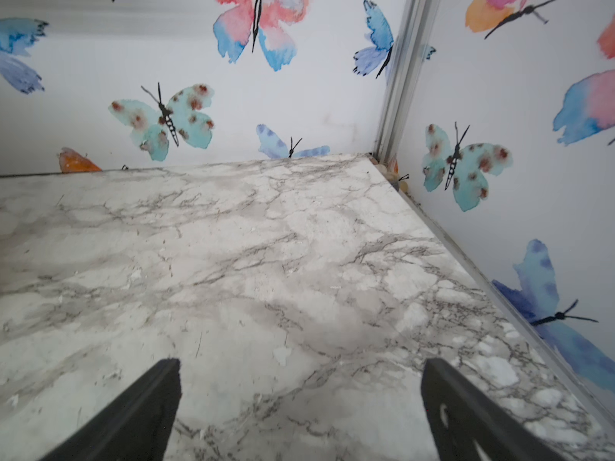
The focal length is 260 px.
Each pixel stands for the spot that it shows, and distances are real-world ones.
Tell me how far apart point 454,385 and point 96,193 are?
432mm

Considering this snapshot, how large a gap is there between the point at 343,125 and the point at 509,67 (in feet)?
0.763

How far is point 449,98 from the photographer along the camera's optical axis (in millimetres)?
374

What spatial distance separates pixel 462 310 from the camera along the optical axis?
255mm

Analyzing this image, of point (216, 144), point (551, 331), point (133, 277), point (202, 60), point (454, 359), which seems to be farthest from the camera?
point (216, 144)

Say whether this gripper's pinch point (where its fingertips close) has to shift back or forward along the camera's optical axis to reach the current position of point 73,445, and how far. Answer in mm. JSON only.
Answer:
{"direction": "back", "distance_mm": 40}

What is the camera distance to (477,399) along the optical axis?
0.075m

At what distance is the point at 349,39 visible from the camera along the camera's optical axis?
39.2 cm

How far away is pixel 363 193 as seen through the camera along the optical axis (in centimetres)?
38.6

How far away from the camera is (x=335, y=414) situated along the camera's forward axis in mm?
183

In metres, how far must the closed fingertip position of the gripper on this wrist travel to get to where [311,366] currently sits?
0.120

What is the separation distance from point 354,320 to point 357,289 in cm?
3.4

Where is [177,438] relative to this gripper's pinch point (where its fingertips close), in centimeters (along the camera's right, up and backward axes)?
(-8.0, -7.5, -6.8)

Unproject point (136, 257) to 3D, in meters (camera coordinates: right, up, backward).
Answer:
(-0.183, -0.027, -0.265)

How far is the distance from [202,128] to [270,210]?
19.3 centimetres

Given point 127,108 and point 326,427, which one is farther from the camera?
point 127,108

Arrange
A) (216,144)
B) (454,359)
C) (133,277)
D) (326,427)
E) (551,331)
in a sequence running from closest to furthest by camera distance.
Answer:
(326,427)
(454,359)
(133,277)
(551,331)
(216,144)

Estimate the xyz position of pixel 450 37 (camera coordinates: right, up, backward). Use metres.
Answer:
(0.193, 0.245, -0.361)

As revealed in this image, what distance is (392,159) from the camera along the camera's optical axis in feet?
1.640

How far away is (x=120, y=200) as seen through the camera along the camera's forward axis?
33.2 cm

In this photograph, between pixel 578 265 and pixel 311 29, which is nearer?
pixel 578 265

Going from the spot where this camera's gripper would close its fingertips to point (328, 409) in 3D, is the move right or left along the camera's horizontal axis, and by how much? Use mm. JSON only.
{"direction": "right", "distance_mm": 19}

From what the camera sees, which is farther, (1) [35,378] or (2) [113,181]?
(2) [113,181]

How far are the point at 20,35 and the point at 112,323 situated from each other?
36.5cm

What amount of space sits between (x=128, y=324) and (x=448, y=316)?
28.6 centimetres

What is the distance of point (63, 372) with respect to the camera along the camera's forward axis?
183 mm

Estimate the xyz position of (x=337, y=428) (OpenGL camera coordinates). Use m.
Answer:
(0.020, -0.125, -0.177)
